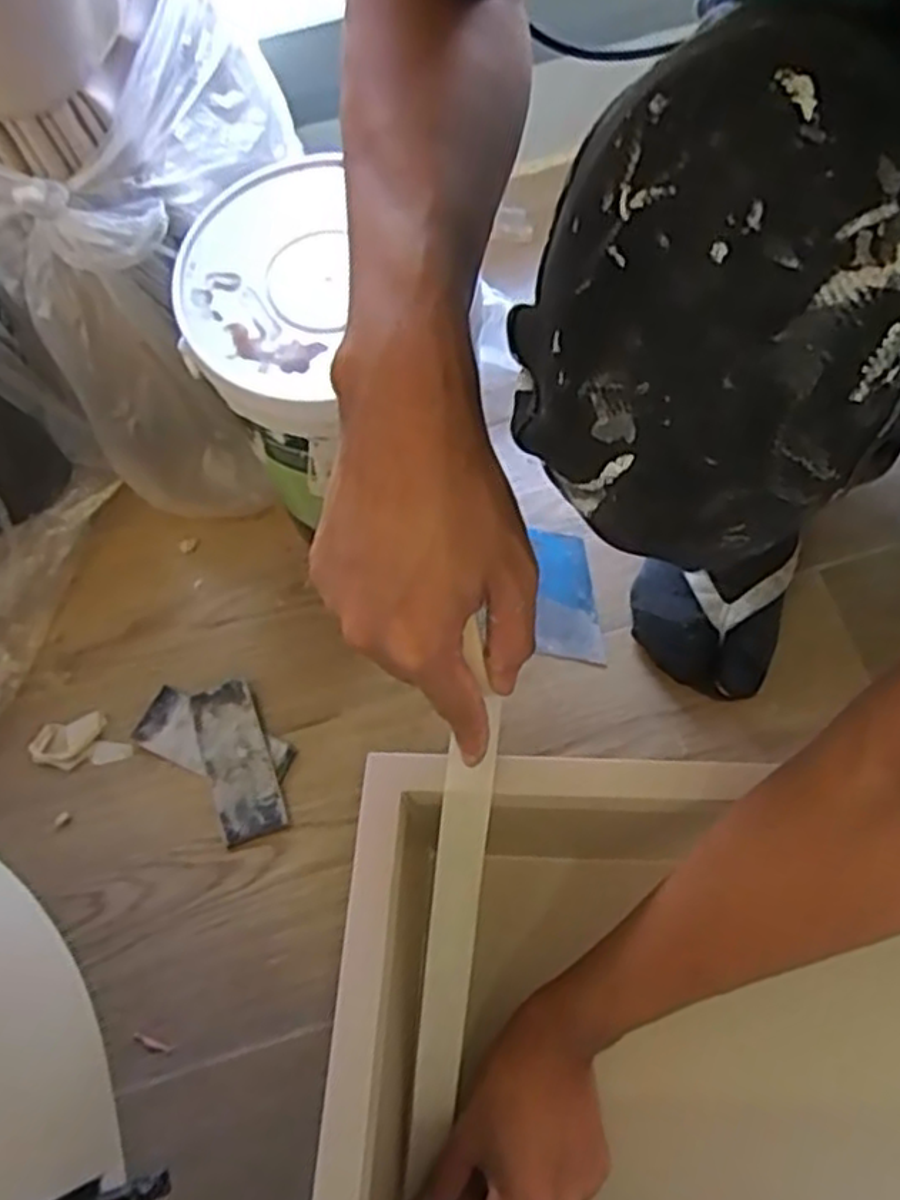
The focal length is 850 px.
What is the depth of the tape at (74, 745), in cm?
61.9
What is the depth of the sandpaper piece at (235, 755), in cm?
61.0
